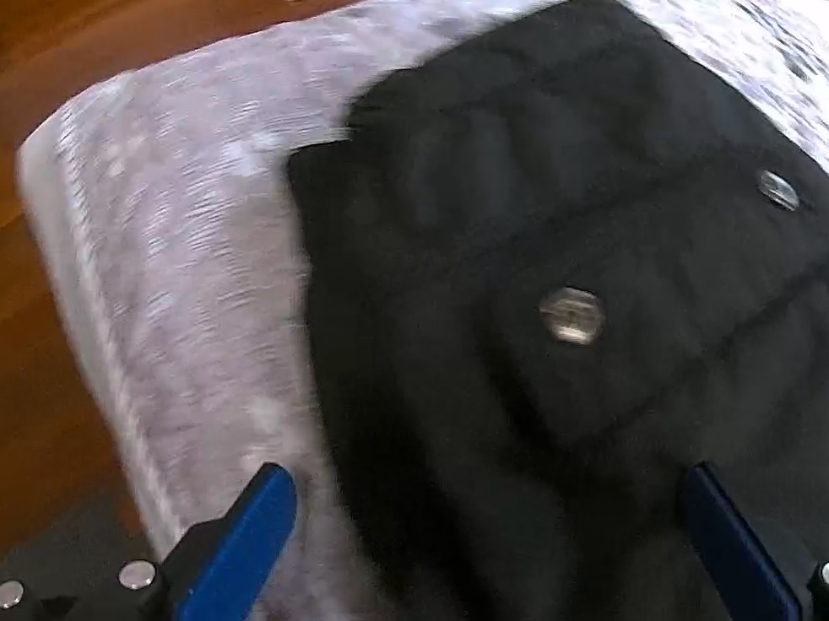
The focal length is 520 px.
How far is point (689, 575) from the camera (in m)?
0.10
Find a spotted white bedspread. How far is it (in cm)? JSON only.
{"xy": [187, 267], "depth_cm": 15.8}
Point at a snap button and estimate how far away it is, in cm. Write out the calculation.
Position in the image: (571, 313)
Edges: (539, 308), (602, 323)
Size in pixels = √((602 − 539)² + (323 − 308)²) = 65 px
Actual size ≈ 1.5 cm
Depth = focal length × actual size ÷ size in pixels = 520 × 1.5 ÷ 65 = 12.0 cm
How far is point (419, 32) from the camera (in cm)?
23.5
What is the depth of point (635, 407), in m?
0.12
